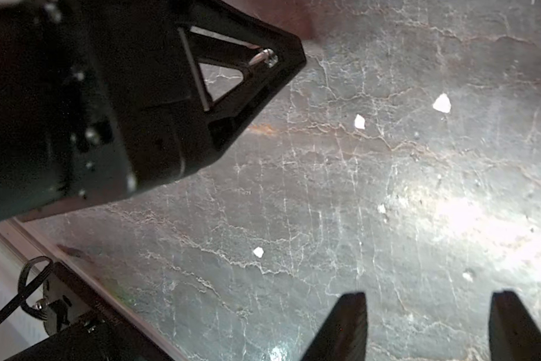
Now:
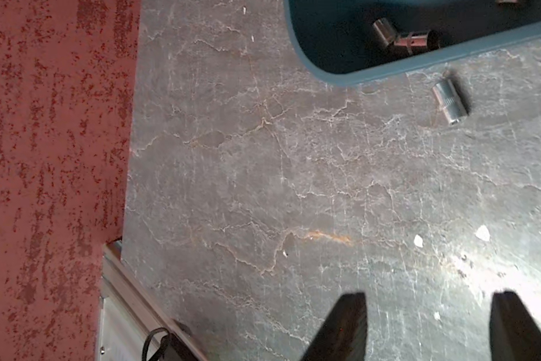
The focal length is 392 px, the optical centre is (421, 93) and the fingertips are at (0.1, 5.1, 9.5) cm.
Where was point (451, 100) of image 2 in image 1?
out of view
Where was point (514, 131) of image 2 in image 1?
out of view
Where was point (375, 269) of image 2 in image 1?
[304, 161]
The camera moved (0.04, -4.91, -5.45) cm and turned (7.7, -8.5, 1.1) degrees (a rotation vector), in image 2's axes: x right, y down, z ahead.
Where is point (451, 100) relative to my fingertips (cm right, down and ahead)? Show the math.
Match in image 1: out of view, so can't triangulate
Estimated depth ≈ 23.4 cm
Right of the camera = (x − centre x) × depth / focal length = (451 − 421) × 23.4 / 392 = 1.8 cm
Down from the camera = (y − centre y) × depth / focal length = (100 − 93) × 23.4 / 392 = 0.4 cm
Offset = (right, down, depth) − fingertips = (1.8, 0.4, 23.4) − (0.1, 5.1, 9.5) = (1.7, -4.7, 13.9) cm
Between the fingers? no
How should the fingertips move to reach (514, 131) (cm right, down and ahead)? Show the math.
Match in image 1: out of view, so can't triangulate
Estimated depth ≈ 22.4 cm
Right of the camera ≈ 5.3 cm
Down from the camera ≈ 2.0 cm
Offset = (right, down, depth) − fingertips = (5.3, 2.0, 22.4) − (0.1, 5.1, 9.5) = (5.2, -3.1, 12.9) cm
Between the fingers? no
